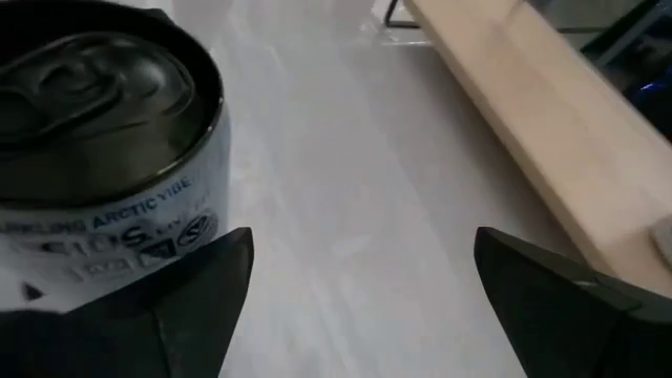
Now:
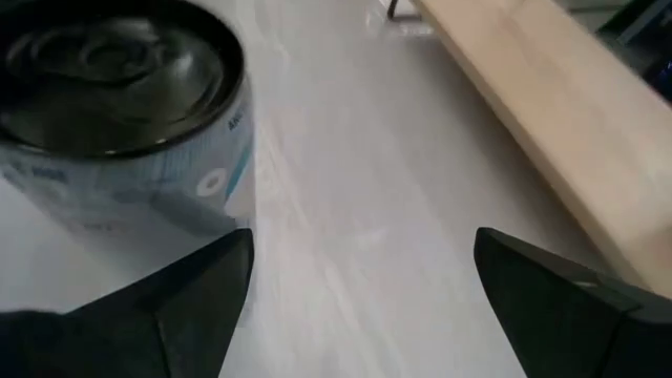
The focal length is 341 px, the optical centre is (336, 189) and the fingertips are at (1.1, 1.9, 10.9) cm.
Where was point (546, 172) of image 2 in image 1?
[537, 180]
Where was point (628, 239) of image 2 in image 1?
[609, 241]
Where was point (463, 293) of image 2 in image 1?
[456, 295]
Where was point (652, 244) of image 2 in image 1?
[632, 245]
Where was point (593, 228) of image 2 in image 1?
[578, 231]
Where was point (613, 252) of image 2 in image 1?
[595, 253]
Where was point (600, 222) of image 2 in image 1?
[584, 225]
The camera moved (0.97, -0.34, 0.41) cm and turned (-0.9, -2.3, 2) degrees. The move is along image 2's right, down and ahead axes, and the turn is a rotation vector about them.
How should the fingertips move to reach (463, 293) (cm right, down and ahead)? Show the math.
In image 1: (456, 295)
Lens distortion: small
Without the rotation = (456, 295) rotated by (0.9, 2.3, -2) degrees = (475, 286)
Disparity in x = 475 − 463 = 12 px
Pixels from centre = 475 − 336 = 139 px
Depth = (focal length × move right − pixels from centre × move ahead) ÷ disparity = (341 × 0.97 − 139 × 0.41) ÷ 12 = (330.77 − 56.99) ÷ 12 = 273.78 ÷ 12 = 22.8 cm
Right of the camera = (x − centre x) × depth ÷ focal length = (463 − 336) × 22.8 ÷ 341 = 8.5 cm
Down from the camera = (y − centre y) × depth ÷ focal length = (293 − 189) × 22.8 ÷ 341 = 7.0 cm
From the fingertips = (right, down, depth) − fingertips = (8.5, 7.0, 22.8) − (1.1, 1.9, 10.9) = (7.4, 5.1, 11.9) cm
If I closed now, would that point be between the fingertips? no
